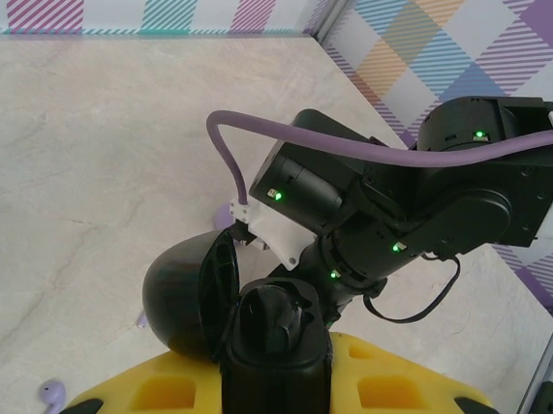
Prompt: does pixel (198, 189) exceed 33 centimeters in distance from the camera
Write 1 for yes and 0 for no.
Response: 1

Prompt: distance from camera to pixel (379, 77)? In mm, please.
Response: 817

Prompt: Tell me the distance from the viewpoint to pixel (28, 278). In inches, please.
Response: 12.4

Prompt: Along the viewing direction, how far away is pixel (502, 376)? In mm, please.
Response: 503

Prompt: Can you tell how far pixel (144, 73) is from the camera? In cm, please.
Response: 51.7

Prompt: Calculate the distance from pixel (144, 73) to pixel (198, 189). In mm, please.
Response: 195

